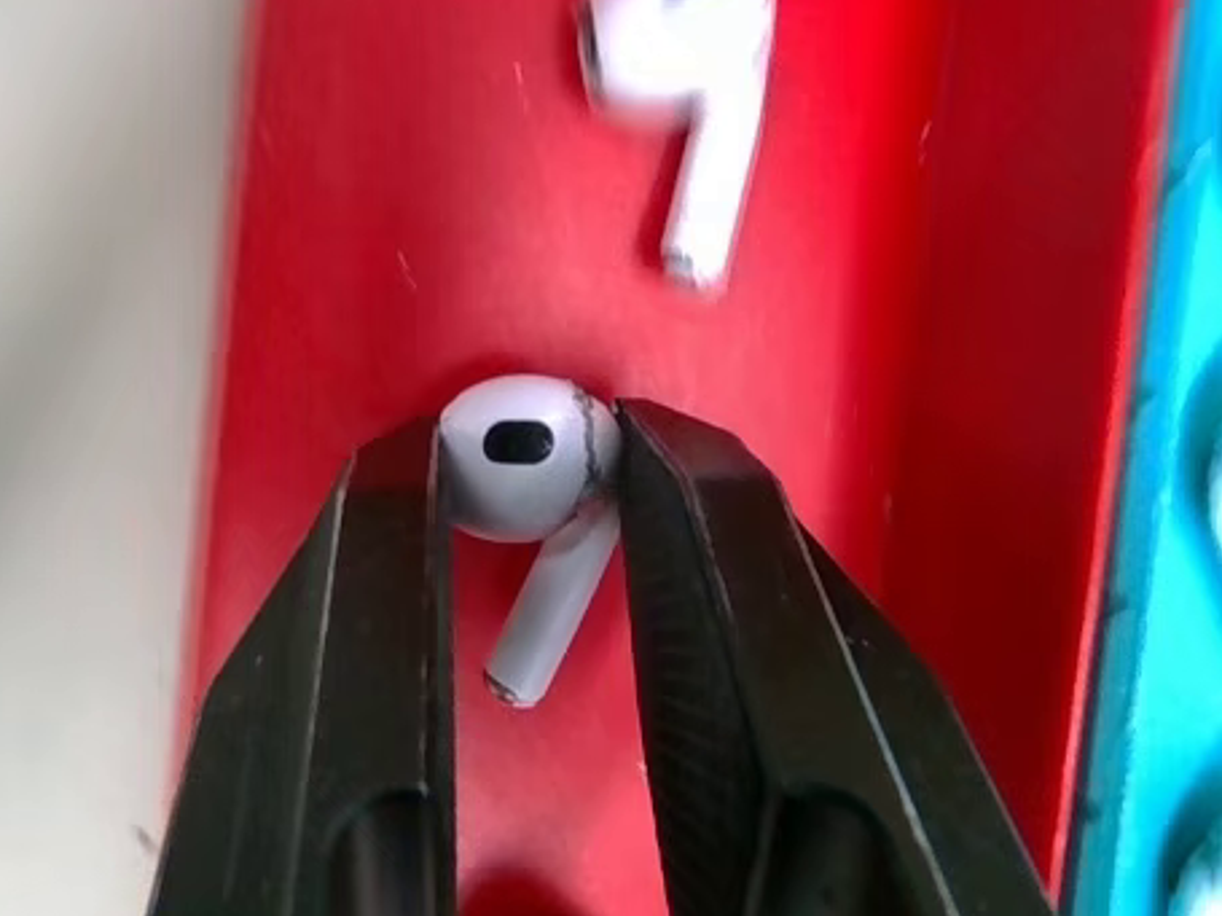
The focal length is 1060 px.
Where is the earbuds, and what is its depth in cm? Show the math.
Location: (522, 460)
Edge pixels: (516, 376), (571, 642)
Size in pixels = √((571 − 516)² + (642 − 376)²) = 272 px
Physical size ≈ 2.6 cm
Distance = focal length × physical size / size in pixels = 1060 × 2.6 / 272 = 10.1 cm
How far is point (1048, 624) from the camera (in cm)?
9.2
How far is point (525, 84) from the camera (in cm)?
10.9
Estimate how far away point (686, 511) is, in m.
0.075
